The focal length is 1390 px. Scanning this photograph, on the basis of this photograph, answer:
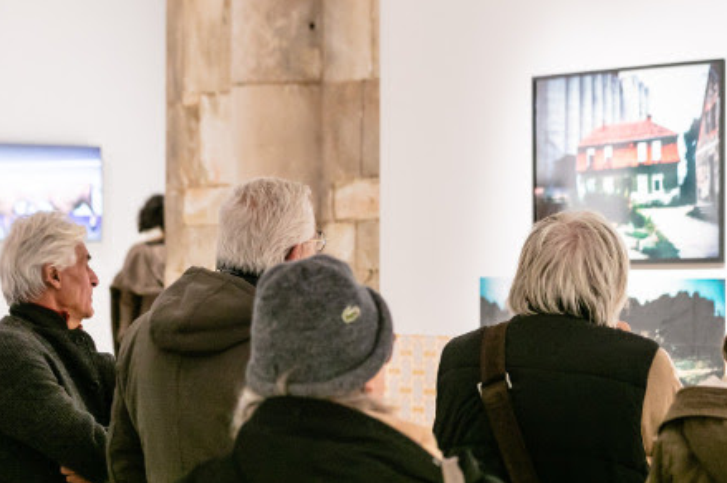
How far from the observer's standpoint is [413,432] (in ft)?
6.31

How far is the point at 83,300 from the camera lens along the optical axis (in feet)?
12.9

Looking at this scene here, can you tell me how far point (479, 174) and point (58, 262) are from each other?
267cm

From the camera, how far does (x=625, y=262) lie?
10.1 feet

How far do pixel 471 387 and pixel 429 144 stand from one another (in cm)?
339

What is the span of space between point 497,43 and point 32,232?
278 centimetres

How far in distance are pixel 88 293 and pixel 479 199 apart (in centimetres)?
256

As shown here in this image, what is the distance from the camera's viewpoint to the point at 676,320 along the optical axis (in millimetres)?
5273

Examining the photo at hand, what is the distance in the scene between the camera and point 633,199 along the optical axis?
5.45 meters

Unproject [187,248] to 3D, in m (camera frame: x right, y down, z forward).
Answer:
(-0.98, 0.04, 7.90)

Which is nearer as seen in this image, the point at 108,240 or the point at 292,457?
the point at 292,457

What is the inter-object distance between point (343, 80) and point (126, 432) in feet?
13.2

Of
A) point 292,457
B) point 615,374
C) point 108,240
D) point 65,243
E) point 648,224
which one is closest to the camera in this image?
point 292,457

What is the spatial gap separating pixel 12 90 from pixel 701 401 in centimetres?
1019

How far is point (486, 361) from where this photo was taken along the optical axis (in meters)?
3.02

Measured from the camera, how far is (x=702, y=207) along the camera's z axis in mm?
5176

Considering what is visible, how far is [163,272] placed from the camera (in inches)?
352

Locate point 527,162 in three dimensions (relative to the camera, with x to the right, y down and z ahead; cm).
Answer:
(70, -34, 594)

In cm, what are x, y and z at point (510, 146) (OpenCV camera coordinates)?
(64, -41, 601)

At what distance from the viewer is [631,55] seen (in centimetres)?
550

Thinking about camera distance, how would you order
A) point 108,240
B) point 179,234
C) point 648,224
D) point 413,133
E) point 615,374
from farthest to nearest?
point 108,240 > point 179,234 > point 413,133 > point 648,224 > point 615,374

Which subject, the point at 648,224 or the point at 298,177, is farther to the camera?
the point at 298,177

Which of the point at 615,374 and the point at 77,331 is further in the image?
the point at 77,331
